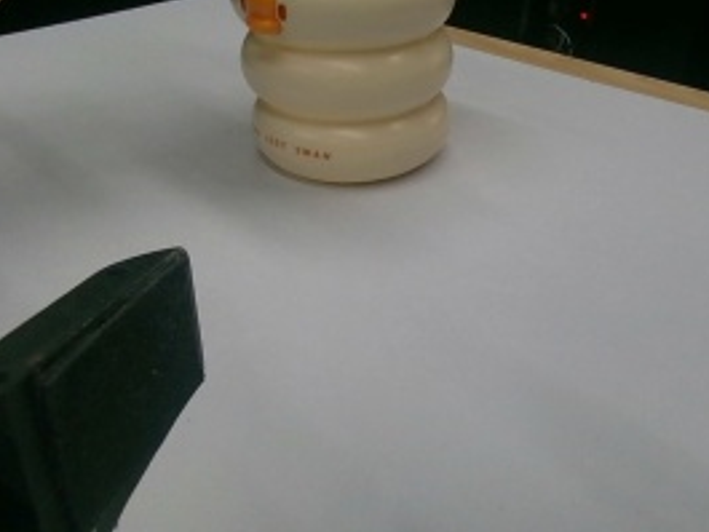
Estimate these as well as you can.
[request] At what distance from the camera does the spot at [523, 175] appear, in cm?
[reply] Its depth is about 29.1 cm.
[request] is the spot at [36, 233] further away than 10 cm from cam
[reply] yes
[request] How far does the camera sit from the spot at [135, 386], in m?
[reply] 0.077 m.
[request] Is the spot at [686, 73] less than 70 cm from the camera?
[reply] no
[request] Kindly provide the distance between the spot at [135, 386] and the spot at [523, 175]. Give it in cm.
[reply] They're about 25.0 cm apart.
